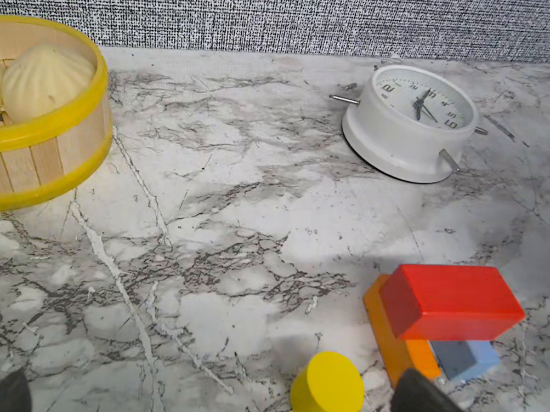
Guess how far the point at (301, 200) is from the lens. 32.2 cm.
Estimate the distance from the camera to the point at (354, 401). 19.8 cm.
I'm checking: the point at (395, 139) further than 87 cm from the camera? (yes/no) No.
